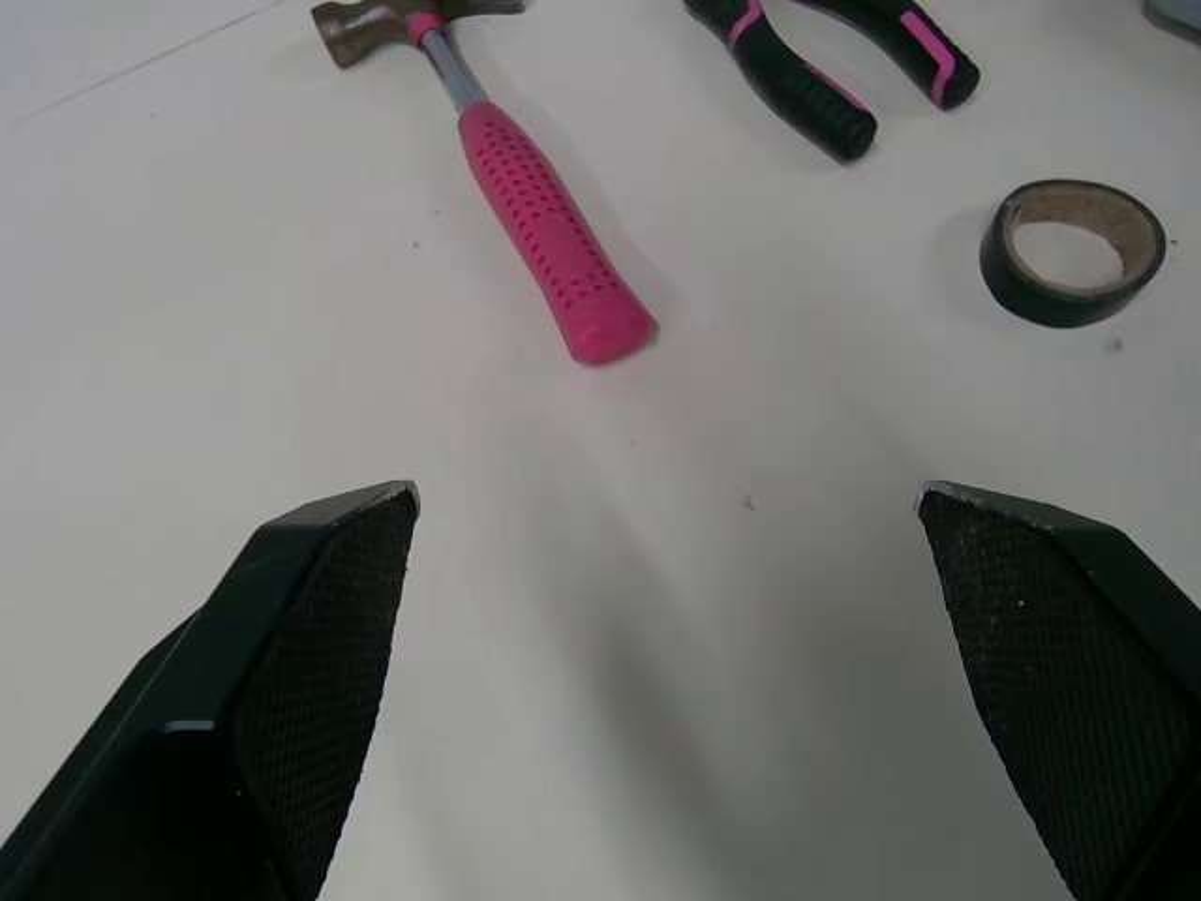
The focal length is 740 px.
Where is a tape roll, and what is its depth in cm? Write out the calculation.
Position in the image: (1094, 207)
Endpoints: (995, 216), (1140, 288)
Size in the image = sqrt((1140 - 995)^2 + (288 - 216)^2) = 162 px
Physical size ≈ 3.9 cm
Distance = focal length * physical size / size in the image = 740 * 3.9 / 162 = 17.8 cm
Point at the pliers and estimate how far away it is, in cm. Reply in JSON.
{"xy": [807, 98], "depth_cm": 22.0}
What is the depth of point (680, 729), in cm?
15.7
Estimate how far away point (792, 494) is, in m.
0.18
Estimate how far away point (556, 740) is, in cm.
15.8
